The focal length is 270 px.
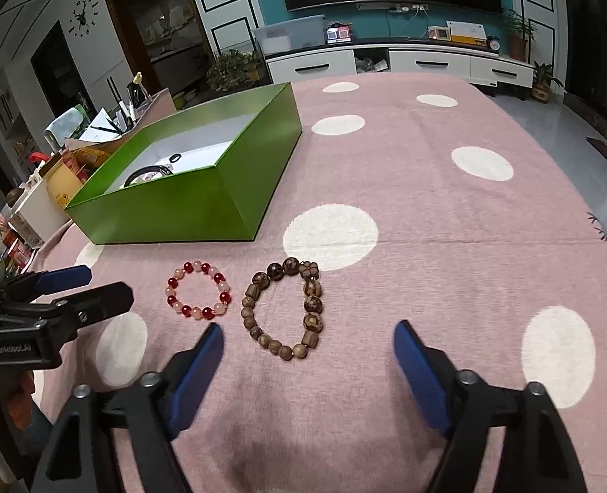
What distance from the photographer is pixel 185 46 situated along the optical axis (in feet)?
8.651

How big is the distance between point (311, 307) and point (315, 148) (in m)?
0.206

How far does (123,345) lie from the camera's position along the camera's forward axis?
0.170 metres

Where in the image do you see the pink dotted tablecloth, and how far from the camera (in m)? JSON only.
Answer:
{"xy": [400, 169], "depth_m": 0.234}

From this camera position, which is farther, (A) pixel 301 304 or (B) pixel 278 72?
(B) pixel 278 72

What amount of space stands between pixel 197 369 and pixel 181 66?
3782mm

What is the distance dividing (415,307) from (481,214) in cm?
10.4

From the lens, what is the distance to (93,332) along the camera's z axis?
18.7 centimetres

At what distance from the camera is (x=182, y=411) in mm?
63

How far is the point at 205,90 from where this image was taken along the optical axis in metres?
3.092

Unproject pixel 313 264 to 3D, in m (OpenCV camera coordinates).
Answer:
(0.006, 0.012, 0.175)

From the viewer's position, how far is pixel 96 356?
0.168m

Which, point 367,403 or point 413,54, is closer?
point 367,403

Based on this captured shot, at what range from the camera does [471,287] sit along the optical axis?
0.142 metres

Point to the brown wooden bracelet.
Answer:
[286,309]

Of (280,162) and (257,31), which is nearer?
(280,162)

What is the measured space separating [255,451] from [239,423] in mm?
19

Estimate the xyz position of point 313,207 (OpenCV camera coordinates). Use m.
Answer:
(0.008, -0.033, 0.223)

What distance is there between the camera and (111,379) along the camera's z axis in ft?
0.494
